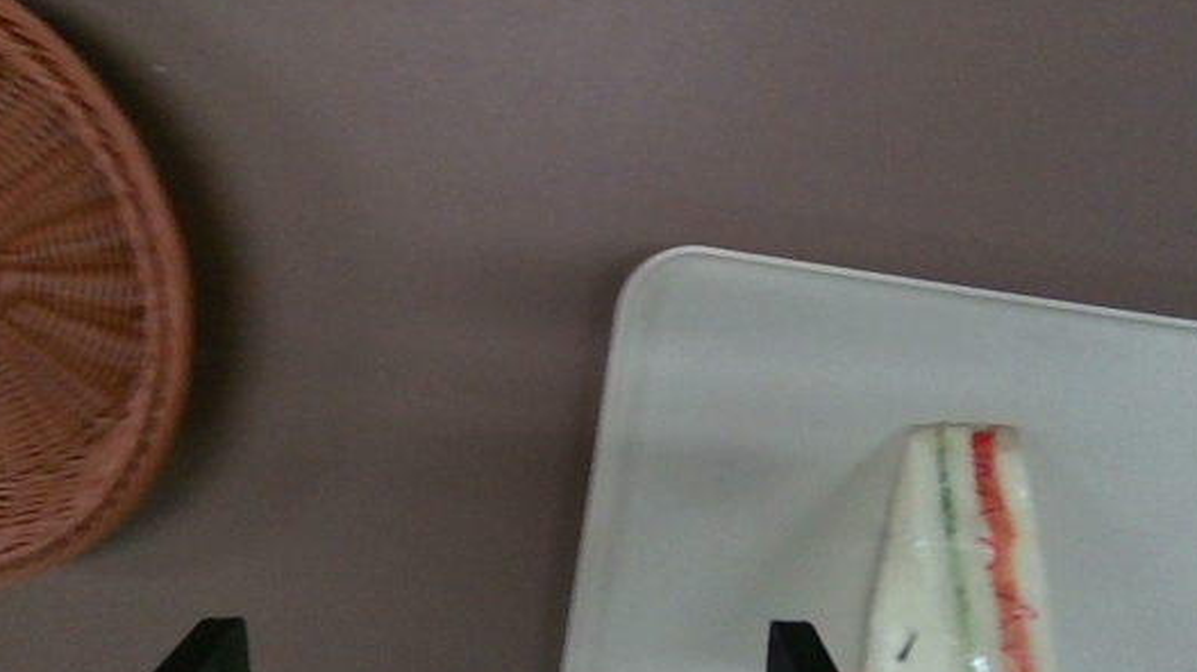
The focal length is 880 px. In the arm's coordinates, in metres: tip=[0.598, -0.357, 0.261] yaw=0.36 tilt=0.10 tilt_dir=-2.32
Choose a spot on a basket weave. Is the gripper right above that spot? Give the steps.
Basket weave: at (17, 262)
Spot straight below the gripper: (602, 343)
Error right in the image ≈ -0.278 m
Error up in the image ≈ 0.040 m
Image right, in the arm's axes = (cos(yaw), sin(yaw)) = (cos(0.36), sin(0.36)) = (0.936, 0.352)
Image up, in the arm's axes = (-sin(yaw), cos(yaw)) = (-0.352, 0.936)
Move = error right · image right + error up · image up = -0.278 · (0.936, 0.352) + 0.040 · (-0.352, 0.936) = (-0.274, -0.060) m
Target = tip + move = (0.598, -0.357) + (-0.274, -0.060) = (0.324, -0.417) m
Distance to move = √((-0.274)² + (-0.060)²) = 0.280 m
Lined up (within 0.02 m)? 0.280 ≥ 0.02, so no
